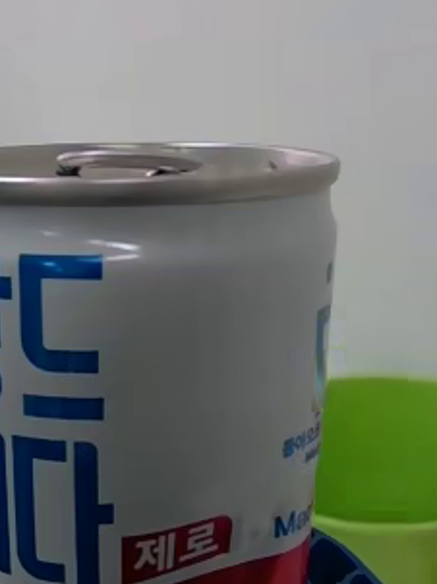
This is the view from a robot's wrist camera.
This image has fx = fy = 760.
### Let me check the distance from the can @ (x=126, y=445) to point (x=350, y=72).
57 centimetres

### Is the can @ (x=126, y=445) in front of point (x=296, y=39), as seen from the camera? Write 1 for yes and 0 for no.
1

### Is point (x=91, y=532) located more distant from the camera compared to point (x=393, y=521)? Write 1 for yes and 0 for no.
0

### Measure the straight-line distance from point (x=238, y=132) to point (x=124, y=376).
66 centimetres

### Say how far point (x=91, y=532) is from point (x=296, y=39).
61 centimetres

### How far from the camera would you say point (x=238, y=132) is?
72 centimetres

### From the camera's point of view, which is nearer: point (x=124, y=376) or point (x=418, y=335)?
point (x=124, y=376)

